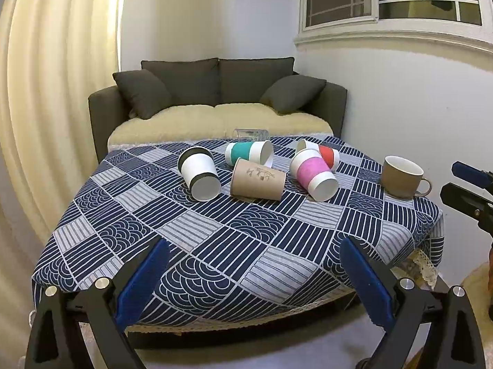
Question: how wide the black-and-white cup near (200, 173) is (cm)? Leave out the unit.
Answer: 6.1

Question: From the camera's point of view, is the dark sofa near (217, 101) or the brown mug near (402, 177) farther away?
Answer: dark sofa

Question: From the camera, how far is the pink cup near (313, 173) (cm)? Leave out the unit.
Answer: 37.0

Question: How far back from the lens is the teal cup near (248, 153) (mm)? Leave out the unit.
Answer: 440

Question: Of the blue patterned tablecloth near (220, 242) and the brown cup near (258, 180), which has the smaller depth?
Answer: blue patterned tablecloth

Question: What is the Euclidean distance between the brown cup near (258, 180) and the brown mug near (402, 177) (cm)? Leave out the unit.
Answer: 29.8

